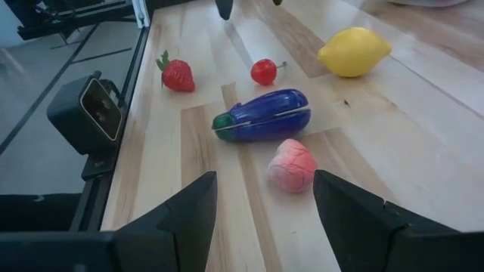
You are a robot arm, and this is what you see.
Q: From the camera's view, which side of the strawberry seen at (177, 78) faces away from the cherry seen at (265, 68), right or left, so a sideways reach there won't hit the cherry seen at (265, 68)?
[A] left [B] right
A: [A] left
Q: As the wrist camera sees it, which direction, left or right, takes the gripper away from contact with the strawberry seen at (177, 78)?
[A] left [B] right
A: [B] right
